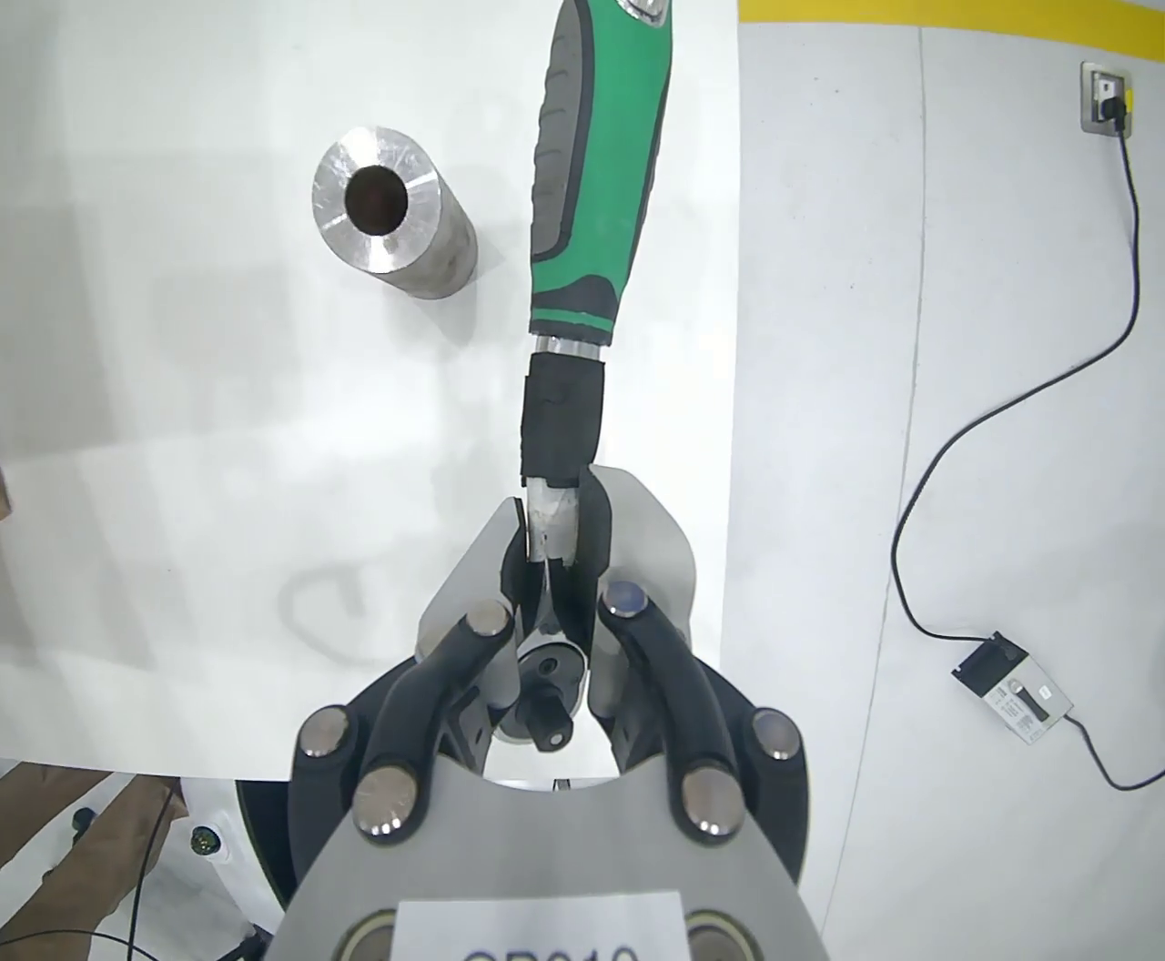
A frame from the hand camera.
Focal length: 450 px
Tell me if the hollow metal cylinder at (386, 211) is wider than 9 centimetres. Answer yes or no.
No.
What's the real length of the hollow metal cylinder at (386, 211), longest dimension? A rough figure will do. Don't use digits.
Six centimetres.
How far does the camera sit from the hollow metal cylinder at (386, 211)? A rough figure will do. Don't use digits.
Fourteen centimetres.
